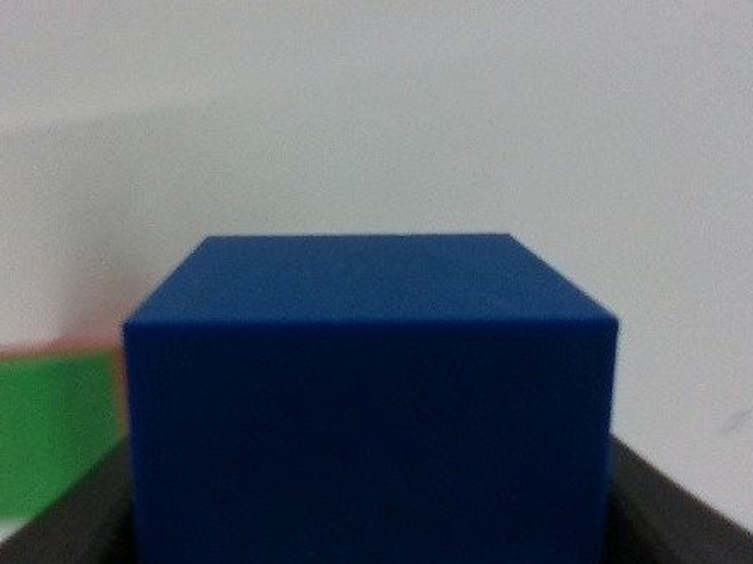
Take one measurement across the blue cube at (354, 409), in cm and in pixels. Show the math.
Physical size ≈ 5.6 cm
Endpoints: (130, 409), (609, 409)
Apparent size = 609 - 130 = 479 px
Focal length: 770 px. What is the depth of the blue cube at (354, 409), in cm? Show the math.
Distance from the camera = focal length × physical size / apparent size = 770 × 5.6 / 479 = 9.0 cm
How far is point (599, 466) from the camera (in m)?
0.089
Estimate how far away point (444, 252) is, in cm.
13.9
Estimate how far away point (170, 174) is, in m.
0.313
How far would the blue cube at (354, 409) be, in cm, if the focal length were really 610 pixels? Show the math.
Distance from the camera = focal length × physical size / apparent size = 610 × 5.6 / 479 = 7.1 cm
